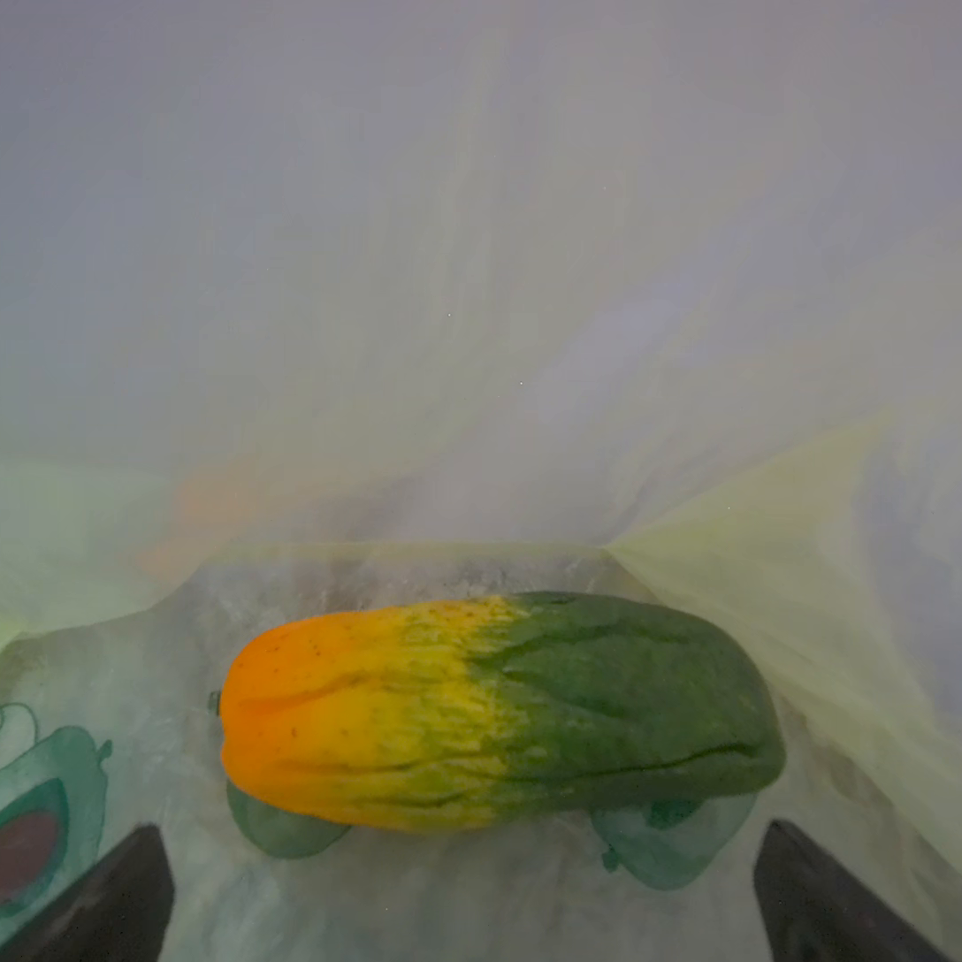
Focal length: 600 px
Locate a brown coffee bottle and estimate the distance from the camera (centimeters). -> I'd need a view that shows the brown coffee bottle, and this one doesn't.
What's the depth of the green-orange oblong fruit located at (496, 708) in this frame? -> Looks like 12.1 centimeters.
